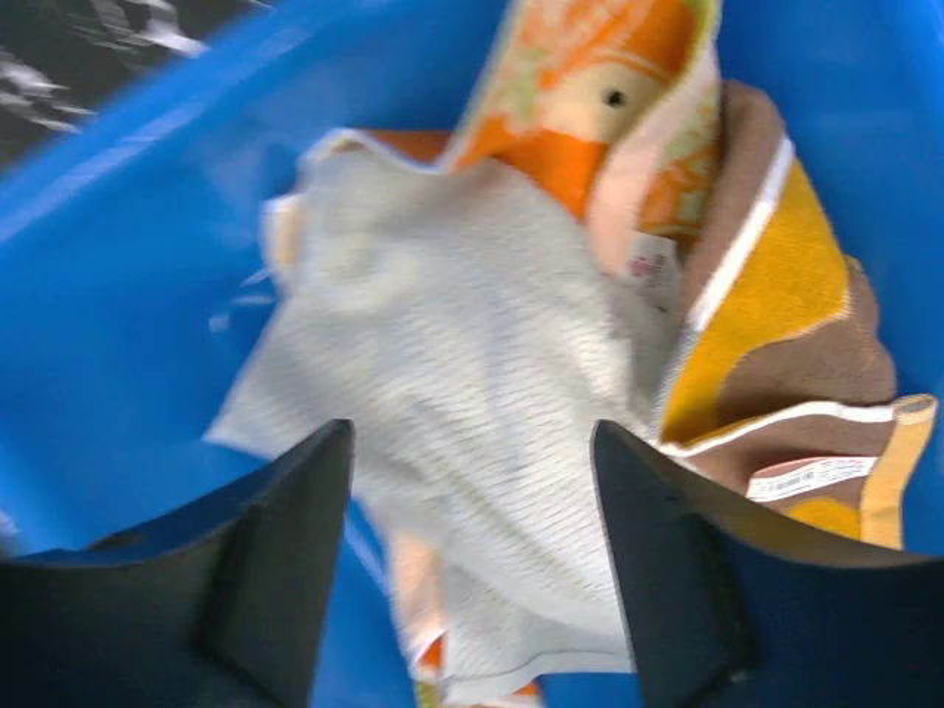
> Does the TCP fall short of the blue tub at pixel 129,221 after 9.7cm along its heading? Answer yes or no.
No.
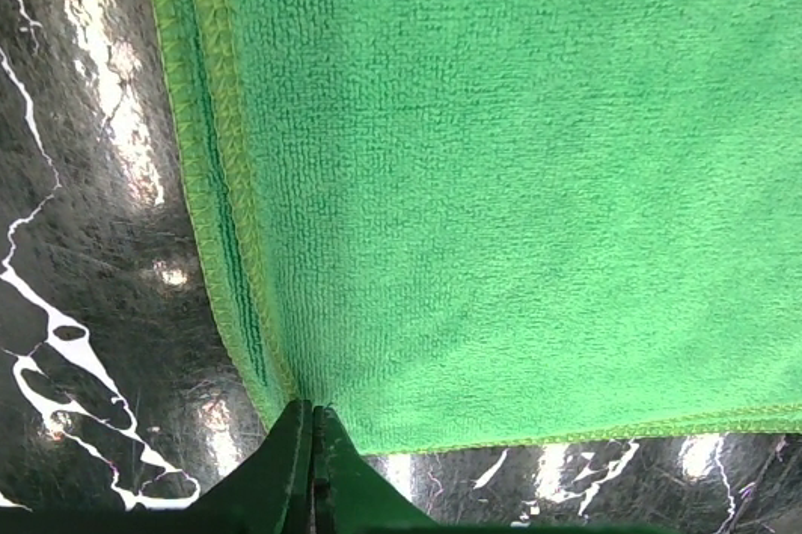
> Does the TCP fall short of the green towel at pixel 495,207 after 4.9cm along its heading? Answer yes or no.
No.
